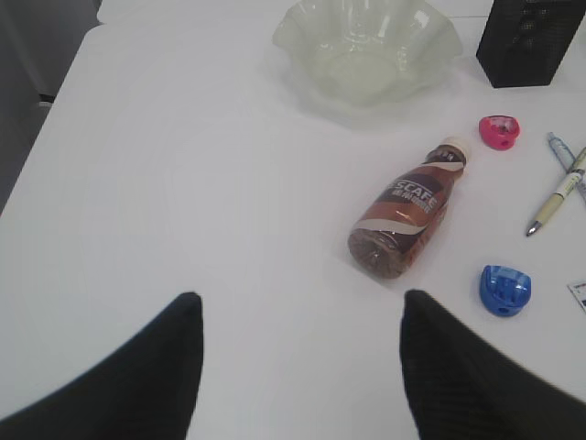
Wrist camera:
In this image, the coffee at column 407, row 219 sits on the gripper's right.
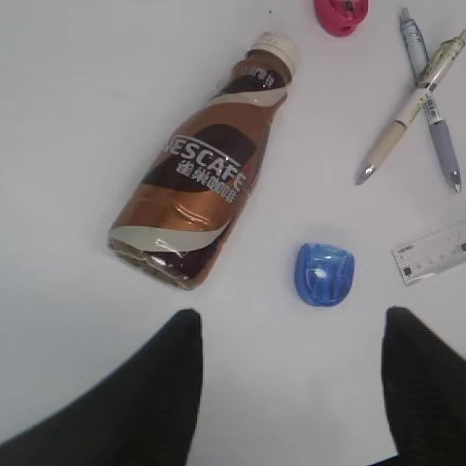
In this image, the ruler at column 460, row 238 sits on the gripper's right.
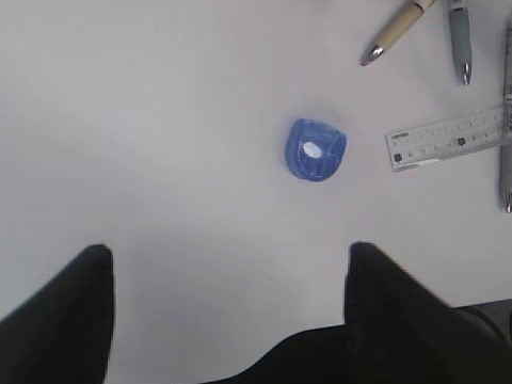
In this image, the blue pencil sharpener at column 316, row 149 sits on the gripper's right.
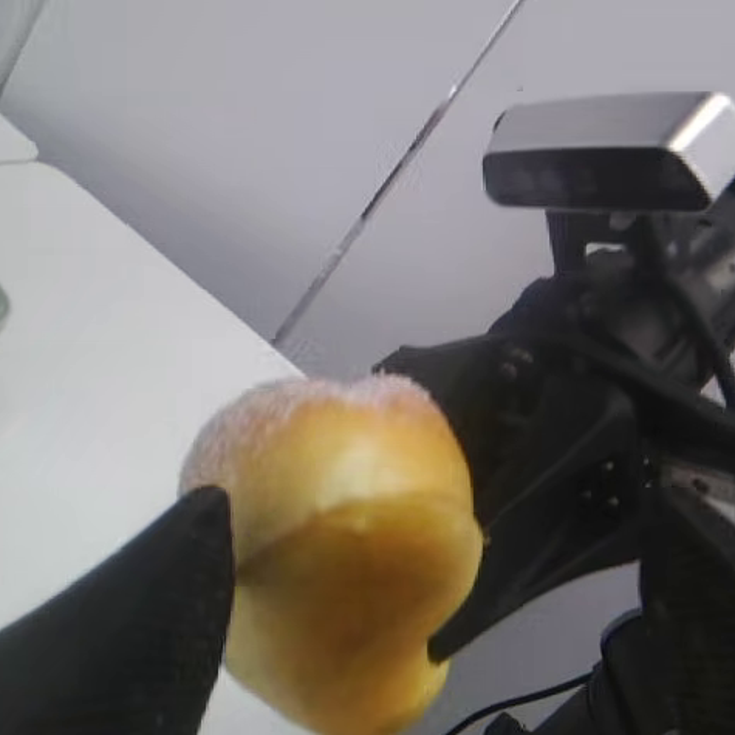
In this image, the bread at column 339, row 551 sits on the gripper's left.
